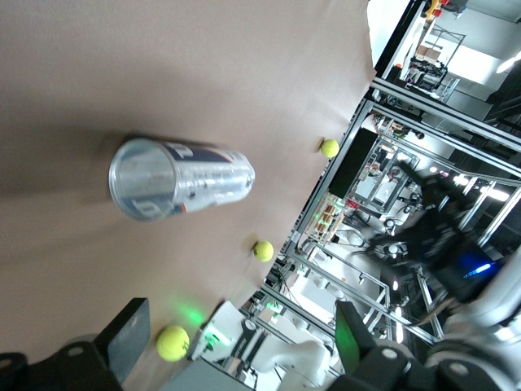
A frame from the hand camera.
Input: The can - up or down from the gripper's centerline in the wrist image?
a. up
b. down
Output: a. up
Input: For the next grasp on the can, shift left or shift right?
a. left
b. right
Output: a. left
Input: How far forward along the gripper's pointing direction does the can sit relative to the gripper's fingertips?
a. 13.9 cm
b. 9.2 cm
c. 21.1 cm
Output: a. 13.9 cm
